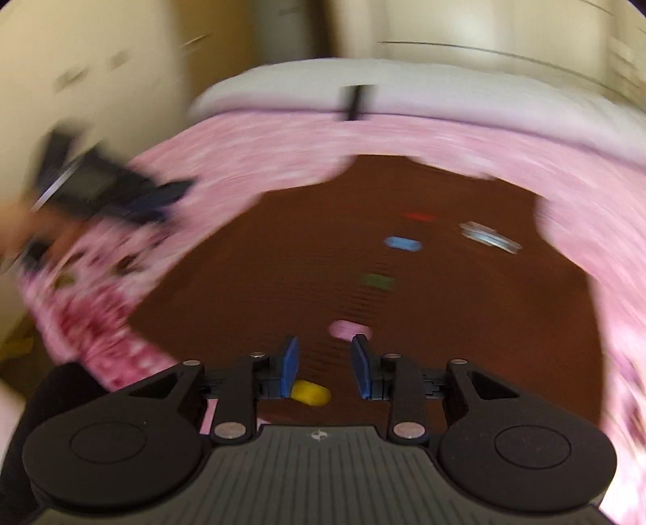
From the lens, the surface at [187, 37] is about 134 centimeters away.
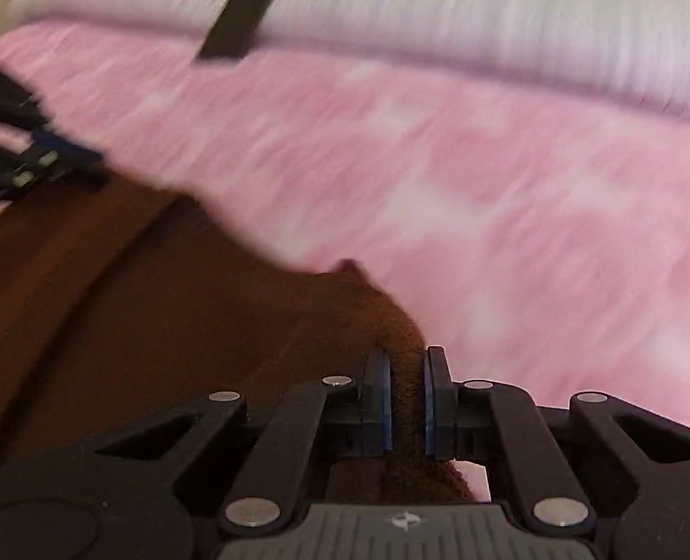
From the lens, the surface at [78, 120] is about 51 centimeters away.
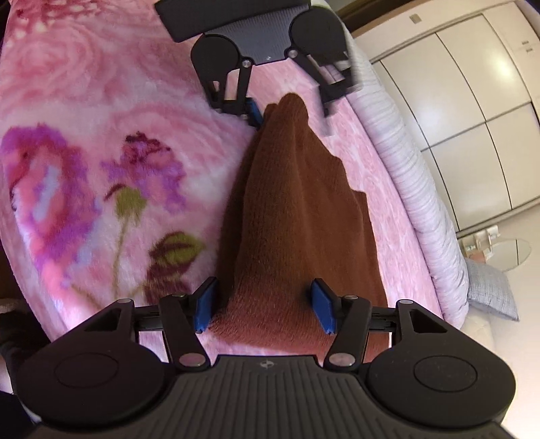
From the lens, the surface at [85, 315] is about 9 centimeters away.
